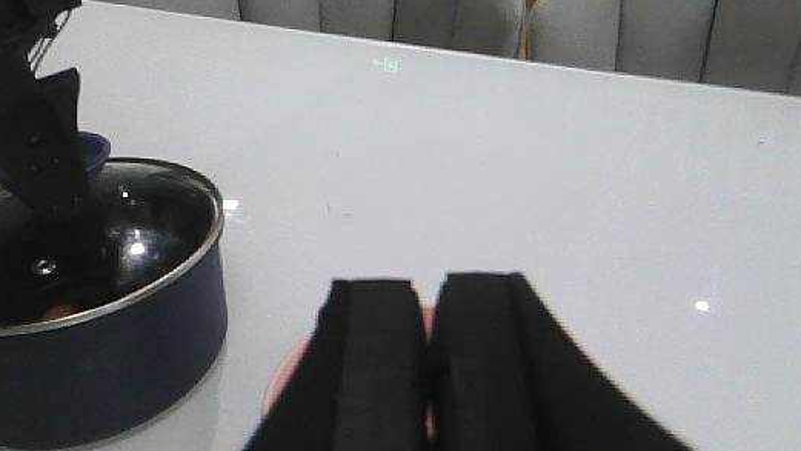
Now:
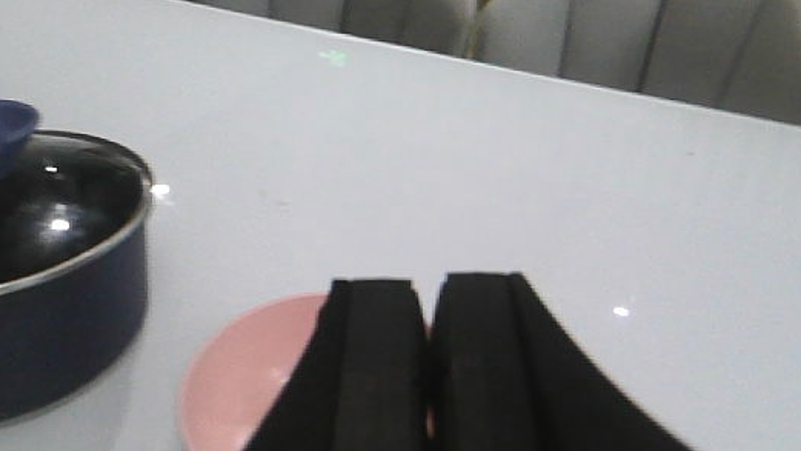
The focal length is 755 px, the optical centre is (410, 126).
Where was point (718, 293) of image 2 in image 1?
[800, 284]
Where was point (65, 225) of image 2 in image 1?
[142, 249]
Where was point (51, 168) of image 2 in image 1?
[125, 194]
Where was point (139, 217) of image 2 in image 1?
[212, 238]
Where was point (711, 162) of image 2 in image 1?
[781, 149]
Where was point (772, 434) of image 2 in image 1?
out of view
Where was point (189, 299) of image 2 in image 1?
[264, 315]
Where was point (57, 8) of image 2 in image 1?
[117, 36]
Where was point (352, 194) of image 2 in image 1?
[415, 202]
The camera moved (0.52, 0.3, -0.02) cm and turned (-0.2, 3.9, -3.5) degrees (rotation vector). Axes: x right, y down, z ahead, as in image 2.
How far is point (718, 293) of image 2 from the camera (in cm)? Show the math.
Match in image 1: (800, 284)
Lens distortion: small
Corrected for the turn = (800, 284) rotated by (0.2, -3.9, 3.5) degrees = (727, 298)
Shift in x = 727 - 718 = 9 px, too small to triangulate
Depth ~ 55.1 cm
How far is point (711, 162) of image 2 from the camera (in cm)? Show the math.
Match in image 1: (781, 149)
Lens distortion: small
Corrected for the turn = (781, 149) rotated by (0.2, -3.9, 3.5) degrees = (717, 166)
Shift in x = 717 - 711 = 6 px, too small to triangulate
Depth ~ 73.4 cm
